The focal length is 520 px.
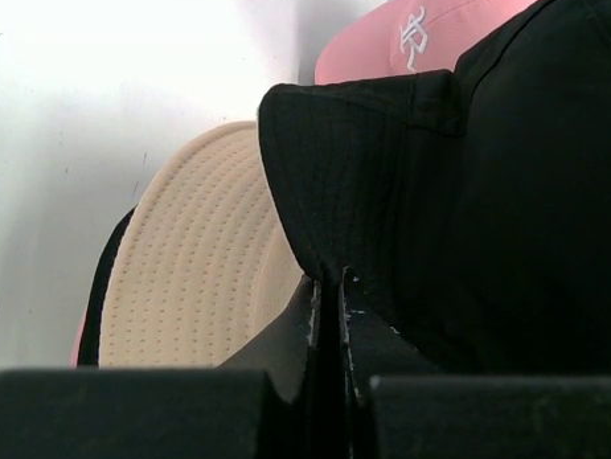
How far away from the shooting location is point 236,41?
0.48 meters

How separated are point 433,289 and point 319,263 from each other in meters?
0.05

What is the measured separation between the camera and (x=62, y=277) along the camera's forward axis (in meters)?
0.32

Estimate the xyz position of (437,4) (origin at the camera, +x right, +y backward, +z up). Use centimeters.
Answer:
(10.2, -38.8, 17.4)

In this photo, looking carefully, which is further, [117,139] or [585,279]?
[117,139]

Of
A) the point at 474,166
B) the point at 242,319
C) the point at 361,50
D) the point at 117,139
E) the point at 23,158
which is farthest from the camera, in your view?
the point at 361,50

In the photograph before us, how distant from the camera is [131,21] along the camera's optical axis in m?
0.41

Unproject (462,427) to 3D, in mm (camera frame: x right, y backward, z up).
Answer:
(10, -32, -12)

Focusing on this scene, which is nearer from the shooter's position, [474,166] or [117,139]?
[474,166]

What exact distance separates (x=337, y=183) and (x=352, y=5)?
1.770ft

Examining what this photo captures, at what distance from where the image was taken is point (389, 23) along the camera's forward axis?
459 mm

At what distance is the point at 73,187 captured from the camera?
338mm

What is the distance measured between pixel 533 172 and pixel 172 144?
0.993 feet

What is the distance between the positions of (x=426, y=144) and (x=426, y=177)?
1.2 cm

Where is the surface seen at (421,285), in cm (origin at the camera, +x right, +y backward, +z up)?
(3.8, -16.9, -1.8)

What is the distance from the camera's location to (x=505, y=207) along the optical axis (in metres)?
0.15

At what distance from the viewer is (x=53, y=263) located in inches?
12.43

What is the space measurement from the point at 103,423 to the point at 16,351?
29.8cm

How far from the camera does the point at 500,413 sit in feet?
0.11

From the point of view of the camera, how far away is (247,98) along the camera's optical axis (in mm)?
465

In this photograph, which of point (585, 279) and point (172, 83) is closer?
point (585, 279)

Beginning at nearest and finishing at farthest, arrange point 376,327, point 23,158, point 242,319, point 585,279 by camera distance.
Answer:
point 376,327 → point 585,279 → point 242,319 → point 23,158

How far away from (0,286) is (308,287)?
23.8 cm
